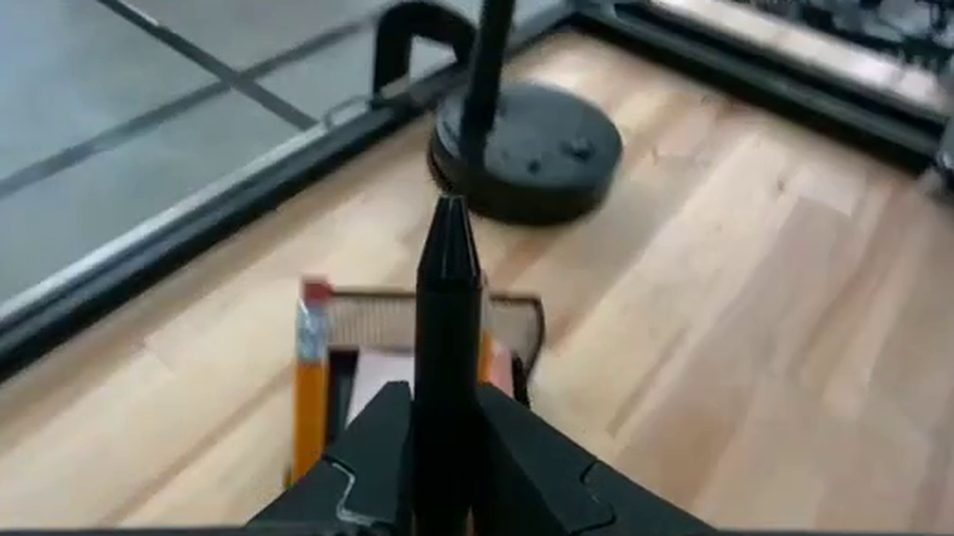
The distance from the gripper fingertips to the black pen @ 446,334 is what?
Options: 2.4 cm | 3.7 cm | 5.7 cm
2.4 cm
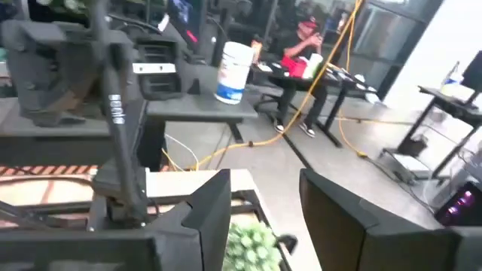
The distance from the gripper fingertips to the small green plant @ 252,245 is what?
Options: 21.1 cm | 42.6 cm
42.6 cm
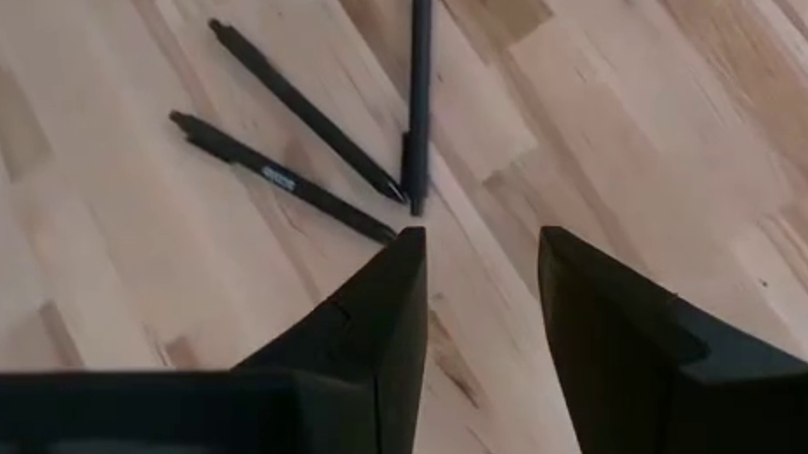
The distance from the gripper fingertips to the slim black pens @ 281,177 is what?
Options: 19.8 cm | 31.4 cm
19.8 cm
